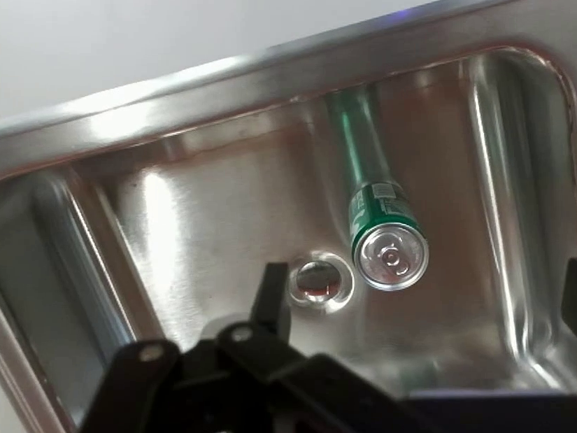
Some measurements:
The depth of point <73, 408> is 44 cm.
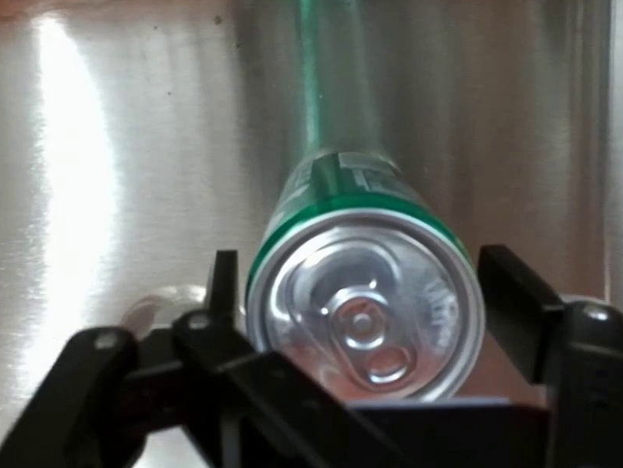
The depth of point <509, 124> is 21 cm.
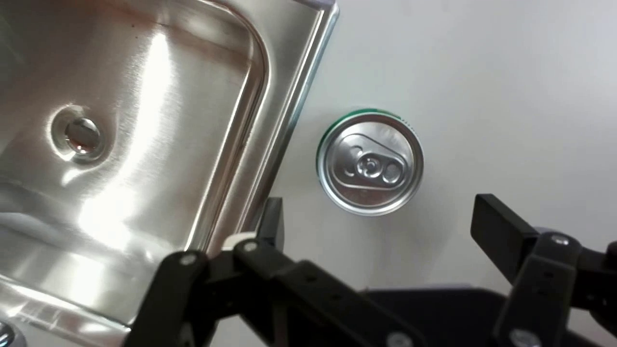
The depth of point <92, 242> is 44 cm.
